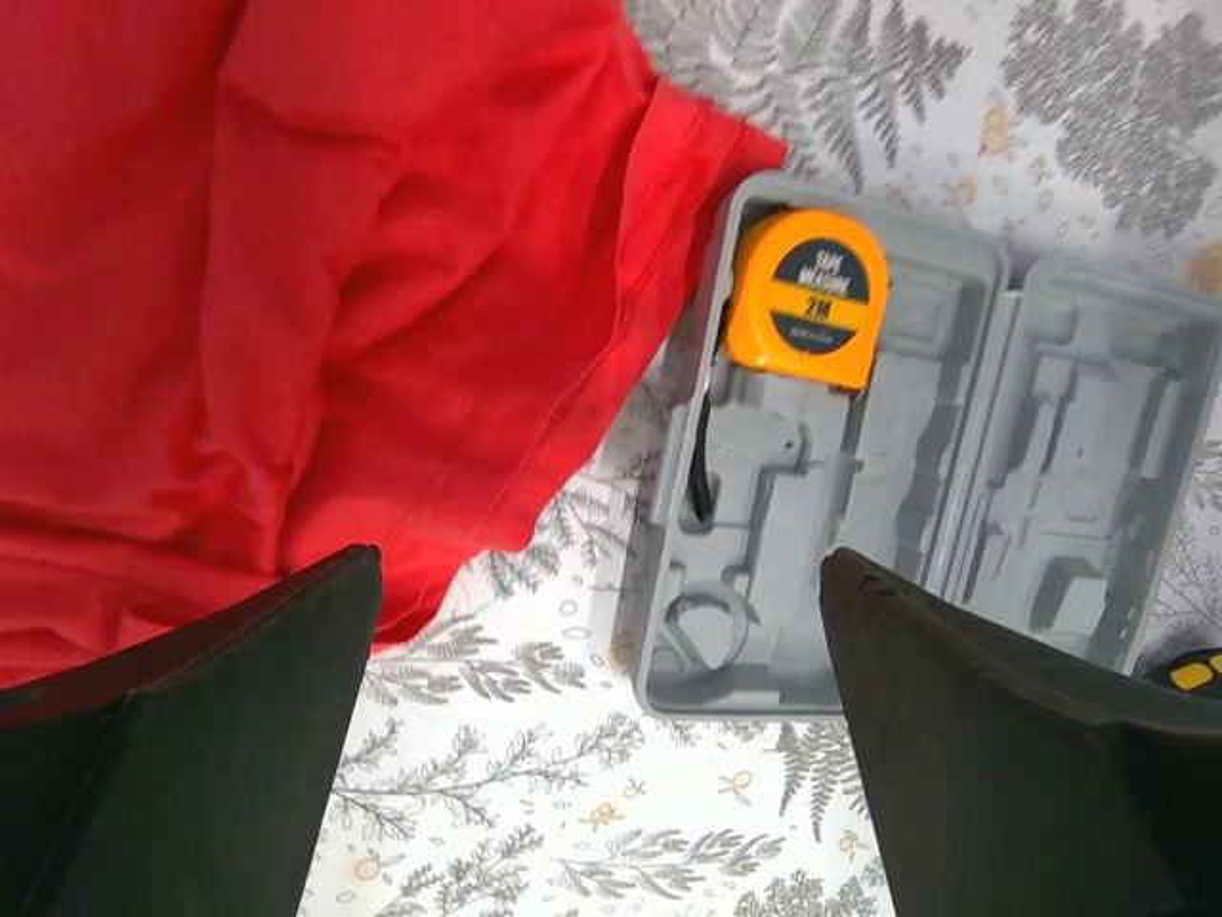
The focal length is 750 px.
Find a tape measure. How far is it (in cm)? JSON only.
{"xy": [812, 295], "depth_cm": 25.8}
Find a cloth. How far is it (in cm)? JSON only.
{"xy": [287, 287], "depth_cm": 19.7}
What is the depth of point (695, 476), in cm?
27.7
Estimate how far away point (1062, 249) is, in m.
0.317
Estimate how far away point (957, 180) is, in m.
0.295
